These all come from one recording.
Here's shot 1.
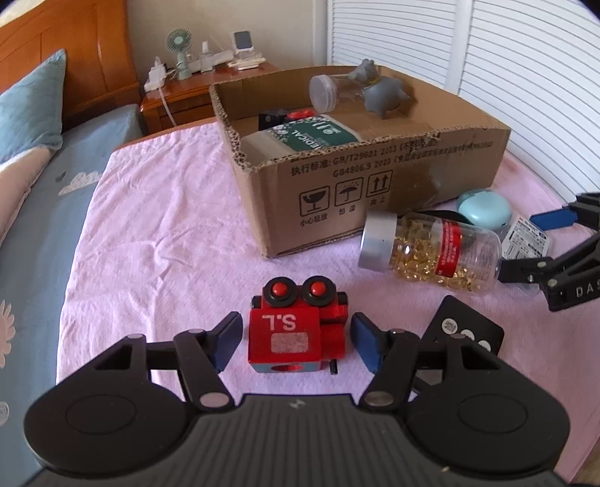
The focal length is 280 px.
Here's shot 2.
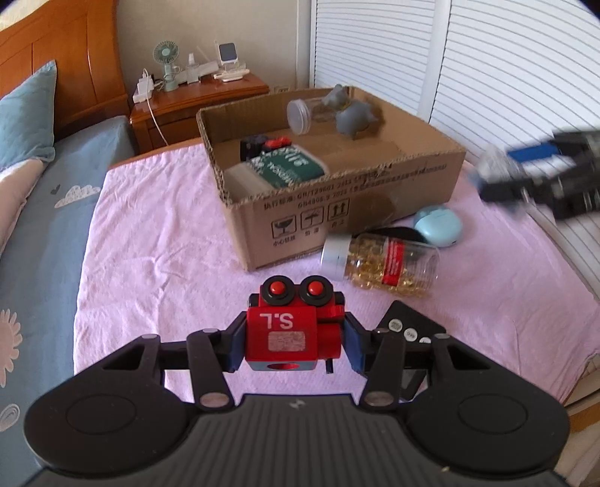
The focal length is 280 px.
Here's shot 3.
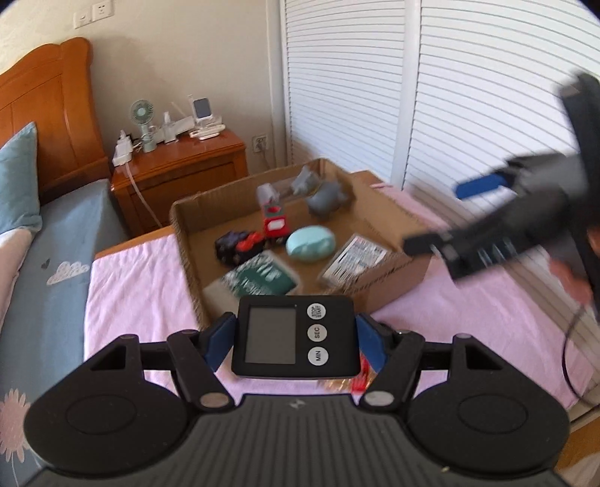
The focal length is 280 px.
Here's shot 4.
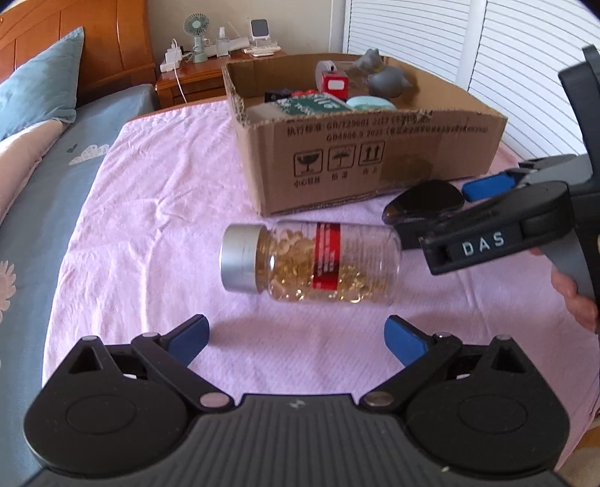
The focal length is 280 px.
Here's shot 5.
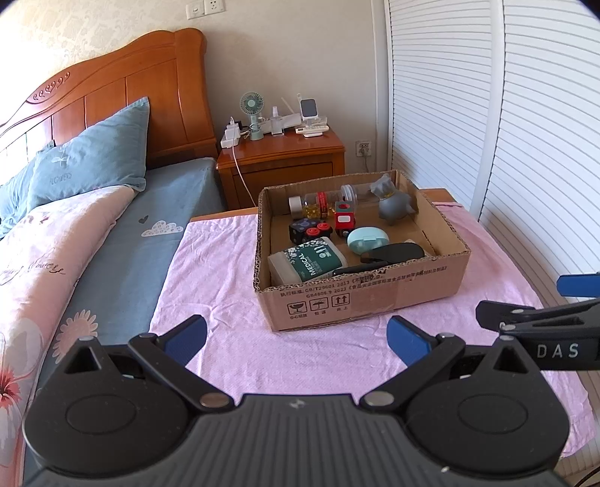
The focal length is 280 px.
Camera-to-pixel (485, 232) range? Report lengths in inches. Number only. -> 16.4
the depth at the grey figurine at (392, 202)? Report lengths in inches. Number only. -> 15.8
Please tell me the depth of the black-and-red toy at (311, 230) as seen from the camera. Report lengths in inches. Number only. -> 15.5
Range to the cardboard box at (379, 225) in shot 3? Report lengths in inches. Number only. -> 14.1
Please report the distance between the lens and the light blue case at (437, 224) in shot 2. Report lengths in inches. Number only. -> 9.6
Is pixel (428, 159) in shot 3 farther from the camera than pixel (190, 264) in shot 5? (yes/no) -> Yes
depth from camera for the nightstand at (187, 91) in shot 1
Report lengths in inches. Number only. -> 27.2
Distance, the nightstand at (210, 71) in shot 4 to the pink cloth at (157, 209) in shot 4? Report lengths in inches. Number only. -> 28.1
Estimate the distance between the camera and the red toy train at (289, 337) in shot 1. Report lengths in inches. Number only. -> 4.9
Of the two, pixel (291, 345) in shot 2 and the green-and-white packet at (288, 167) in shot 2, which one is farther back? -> green-and-white packet at (288, 167) in shot 2
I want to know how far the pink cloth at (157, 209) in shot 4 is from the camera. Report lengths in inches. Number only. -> 8.4
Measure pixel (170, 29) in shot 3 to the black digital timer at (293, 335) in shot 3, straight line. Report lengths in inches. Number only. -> 49.0
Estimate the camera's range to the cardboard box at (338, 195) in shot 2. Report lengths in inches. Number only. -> 8.3
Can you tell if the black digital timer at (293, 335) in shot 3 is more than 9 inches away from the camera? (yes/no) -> No
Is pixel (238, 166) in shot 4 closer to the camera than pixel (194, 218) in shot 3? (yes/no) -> Yes
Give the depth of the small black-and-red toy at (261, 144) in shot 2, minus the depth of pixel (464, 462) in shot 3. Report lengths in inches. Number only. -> 10.3
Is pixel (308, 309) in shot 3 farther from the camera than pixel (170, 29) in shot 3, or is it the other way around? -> pixel (170, 29) in shot 3
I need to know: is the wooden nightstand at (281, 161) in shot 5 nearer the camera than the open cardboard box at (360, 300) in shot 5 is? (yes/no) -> No
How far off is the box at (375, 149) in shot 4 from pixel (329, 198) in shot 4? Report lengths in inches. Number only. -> 2.0
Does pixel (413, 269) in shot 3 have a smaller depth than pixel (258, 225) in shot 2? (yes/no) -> No
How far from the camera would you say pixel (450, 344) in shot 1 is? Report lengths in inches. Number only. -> 3.2
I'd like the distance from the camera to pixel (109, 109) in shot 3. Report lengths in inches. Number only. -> 32.5
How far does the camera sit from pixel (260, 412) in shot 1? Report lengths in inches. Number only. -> 2.2
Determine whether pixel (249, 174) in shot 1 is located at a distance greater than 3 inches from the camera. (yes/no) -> Yes
